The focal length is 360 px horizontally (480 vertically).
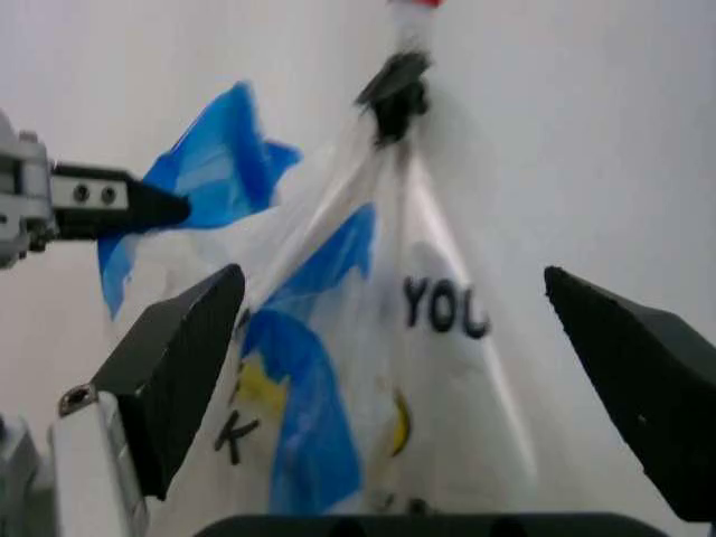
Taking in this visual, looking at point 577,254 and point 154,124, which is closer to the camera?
point 577,254

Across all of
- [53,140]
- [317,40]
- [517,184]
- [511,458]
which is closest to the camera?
[511,458]

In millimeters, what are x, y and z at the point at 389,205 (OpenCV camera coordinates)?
(36, -51, 369)

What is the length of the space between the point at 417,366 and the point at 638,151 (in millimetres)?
238

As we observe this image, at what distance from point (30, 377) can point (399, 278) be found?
0.610 meters

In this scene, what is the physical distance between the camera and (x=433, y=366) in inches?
12.76

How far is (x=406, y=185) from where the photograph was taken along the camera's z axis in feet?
1.186

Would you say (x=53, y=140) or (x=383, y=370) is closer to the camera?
(x=383, y=370)

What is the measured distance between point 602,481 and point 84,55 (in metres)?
0.785

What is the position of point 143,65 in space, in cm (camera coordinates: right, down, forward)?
(-30.2, -22.3, 52.0)

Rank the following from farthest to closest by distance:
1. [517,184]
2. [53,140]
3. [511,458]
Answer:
[53,140] > [517,184] > [511,458]

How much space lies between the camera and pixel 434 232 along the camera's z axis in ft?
1.142

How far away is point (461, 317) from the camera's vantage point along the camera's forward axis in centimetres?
31.2

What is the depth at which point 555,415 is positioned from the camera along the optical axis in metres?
0.327

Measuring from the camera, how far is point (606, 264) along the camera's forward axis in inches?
12.52

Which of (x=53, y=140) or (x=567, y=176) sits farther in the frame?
(x=53, y=140)

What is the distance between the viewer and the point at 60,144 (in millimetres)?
572

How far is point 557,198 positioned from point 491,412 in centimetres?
16.1

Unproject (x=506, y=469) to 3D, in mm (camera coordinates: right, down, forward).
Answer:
(118, 115, 282)

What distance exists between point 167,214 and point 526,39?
33.9cm

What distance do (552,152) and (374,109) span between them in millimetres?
171

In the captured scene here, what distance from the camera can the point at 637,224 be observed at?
1.022ft

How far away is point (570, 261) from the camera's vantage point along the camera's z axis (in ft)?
1.077
